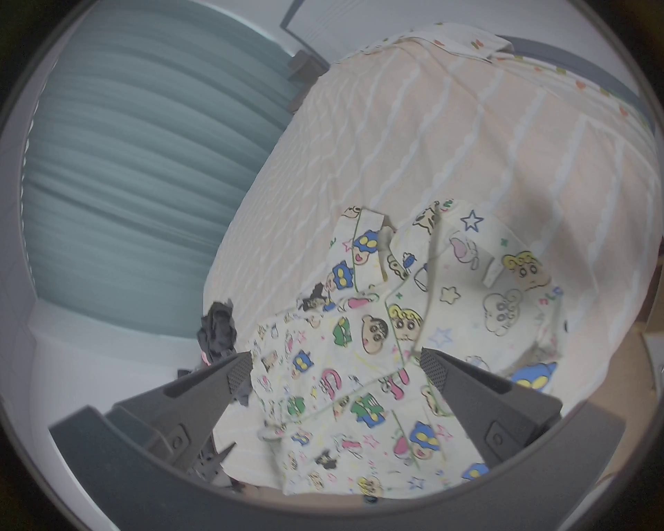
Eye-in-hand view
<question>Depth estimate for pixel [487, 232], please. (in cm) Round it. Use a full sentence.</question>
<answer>The estimated depth of pixel [487, 232] from the camera is 15 cm.</answer>
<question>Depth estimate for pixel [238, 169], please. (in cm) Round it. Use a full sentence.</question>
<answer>The estimated depth of pixel [238, 169] from the camera is 124 cm.</answer>
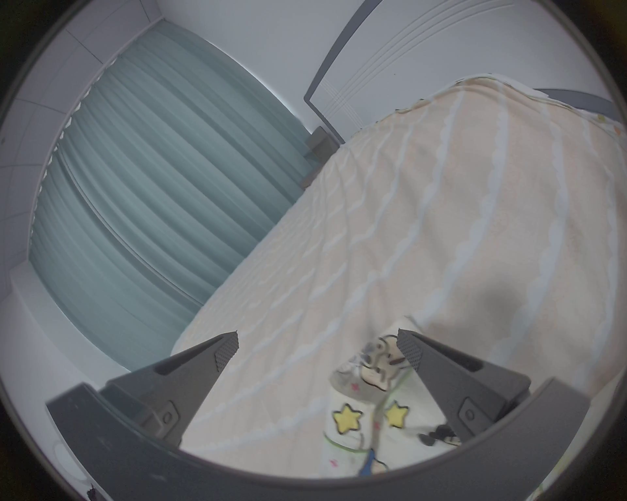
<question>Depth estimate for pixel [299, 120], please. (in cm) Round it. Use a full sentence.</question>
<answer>The estimated depth of pixel [299, 120] from the camera is 118 cm.</answer>
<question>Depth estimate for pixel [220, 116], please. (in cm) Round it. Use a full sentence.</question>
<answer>The estimated depth of pixel [220, 116] from the camera is 99 cm.</answer>
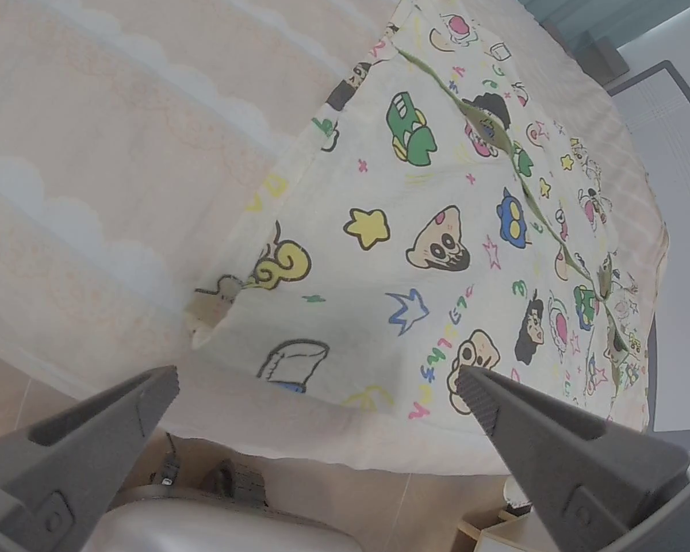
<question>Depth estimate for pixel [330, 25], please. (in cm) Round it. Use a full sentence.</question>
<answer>The estimated depth of pixel [330, 25] from the camera is 16 cm.</answer>
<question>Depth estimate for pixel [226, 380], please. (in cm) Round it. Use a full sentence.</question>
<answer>The estimated depth of pixel [226, 380] from the camera is 11 cm.</answer>
